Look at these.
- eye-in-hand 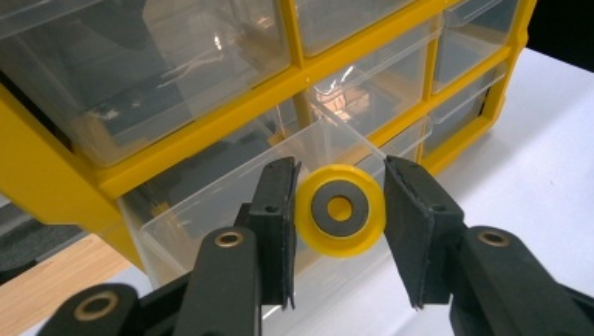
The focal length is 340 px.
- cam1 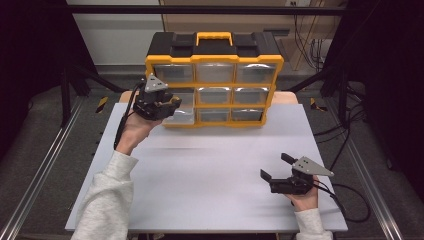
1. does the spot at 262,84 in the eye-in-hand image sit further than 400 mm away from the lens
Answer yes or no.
No.
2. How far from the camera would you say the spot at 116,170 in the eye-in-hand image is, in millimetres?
162 mm.
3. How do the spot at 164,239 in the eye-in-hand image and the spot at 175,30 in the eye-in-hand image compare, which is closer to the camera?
The spot at 175,30 in the eye-in-hand image.
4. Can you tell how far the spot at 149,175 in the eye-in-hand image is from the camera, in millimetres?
169 mm.
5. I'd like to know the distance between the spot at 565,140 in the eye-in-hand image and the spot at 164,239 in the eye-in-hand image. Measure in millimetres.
445 mm.
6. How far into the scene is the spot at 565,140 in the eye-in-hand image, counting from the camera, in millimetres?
386 mm.
